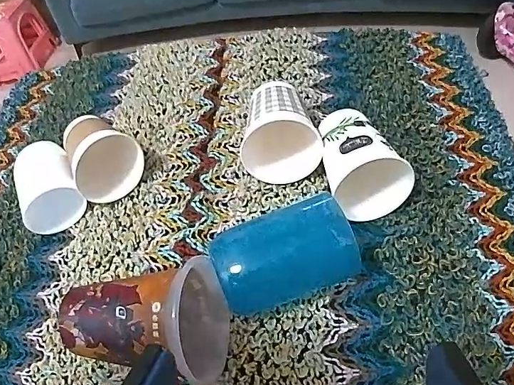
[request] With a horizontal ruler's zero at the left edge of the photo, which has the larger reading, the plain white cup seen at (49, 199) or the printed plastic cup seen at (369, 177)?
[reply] the printed plastic cup
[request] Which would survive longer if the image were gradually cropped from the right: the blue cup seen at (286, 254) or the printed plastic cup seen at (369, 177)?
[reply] the blue cup
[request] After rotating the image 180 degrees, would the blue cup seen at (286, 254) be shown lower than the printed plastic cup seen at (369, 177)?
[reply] no
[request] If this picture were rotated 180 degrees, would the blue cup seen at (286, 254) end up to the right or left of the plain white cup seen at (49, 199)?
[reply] left
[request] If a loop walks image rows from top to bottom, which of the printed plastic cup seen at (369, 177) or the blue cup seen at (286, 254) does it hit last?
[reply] the blue cup
